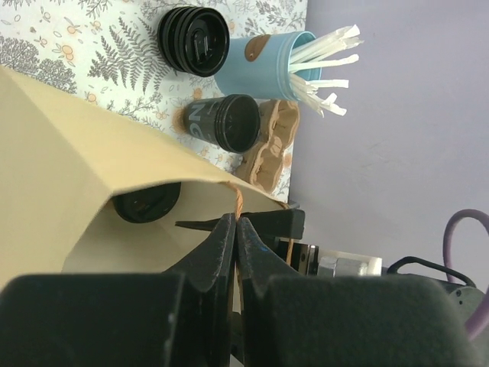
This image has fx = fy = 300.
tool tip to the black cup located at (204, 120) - 33 centimeters
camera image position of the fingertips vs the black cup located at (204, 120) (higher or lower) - lower
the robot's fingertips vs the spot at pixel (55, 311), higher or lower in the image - higher
